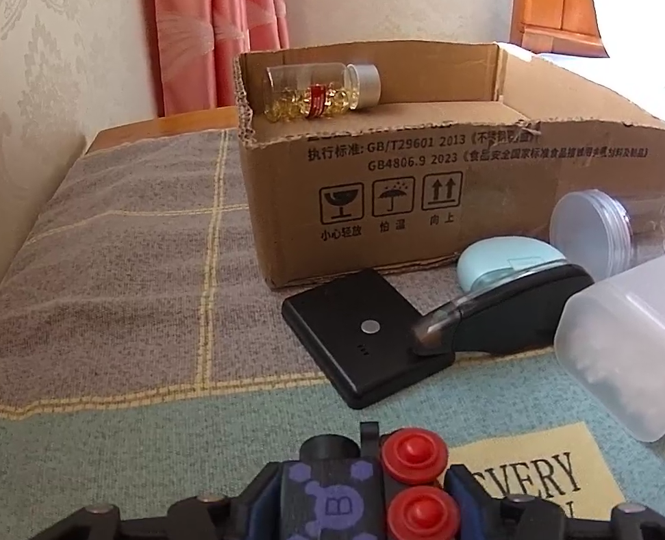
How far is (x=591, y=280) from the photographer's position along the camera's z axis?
0.199m

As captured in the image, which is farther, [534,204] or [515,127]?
[534,204]

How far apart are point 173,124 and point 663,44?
1404 mm

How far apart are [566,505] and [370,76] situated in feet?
1.156

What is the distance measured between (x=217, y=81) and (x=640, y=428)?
88.2 centimetres

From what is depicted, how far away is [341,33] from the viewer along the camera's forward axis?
1365 mm

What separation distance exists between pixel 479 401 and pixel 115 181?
0.981 feet

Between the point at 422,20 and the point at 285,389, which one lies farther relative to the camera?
the point at 422,20

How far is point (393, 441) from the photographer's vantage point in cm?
13.2

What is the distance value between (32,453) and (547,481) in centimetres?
20.1

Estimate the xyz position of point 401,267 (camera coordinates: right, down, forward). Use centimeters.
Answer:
(3.5, -0.2, 25.6)

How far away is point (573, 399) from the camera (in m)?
0.187

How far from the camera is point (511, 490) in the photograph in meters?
0.155

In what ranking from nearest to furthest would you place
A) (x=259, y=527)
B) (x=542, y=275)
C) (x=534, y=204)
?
1. (x=259, y=527)
2. (x=542, y=275)
3. (x=534, y=204)

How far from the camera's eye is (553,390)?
0.631 feet

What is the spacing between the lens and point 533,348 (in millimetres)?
211

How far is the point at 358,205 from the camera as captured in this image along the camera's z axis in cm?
23.0

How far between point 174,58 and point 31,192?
0.574 metres

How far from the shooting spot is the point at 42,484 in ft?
0.529

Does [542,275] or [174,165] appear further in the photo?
[174,165]

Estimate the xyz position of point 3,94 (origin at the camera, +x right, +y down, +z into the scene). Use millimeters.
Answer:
(-235, -136, 296)

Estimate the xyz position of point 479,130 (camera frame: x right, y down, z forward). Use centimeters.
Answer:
(6.5, -6.5, 22.0)

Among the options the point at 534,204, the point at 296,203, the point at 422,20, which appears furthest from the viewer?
the point at 422,20
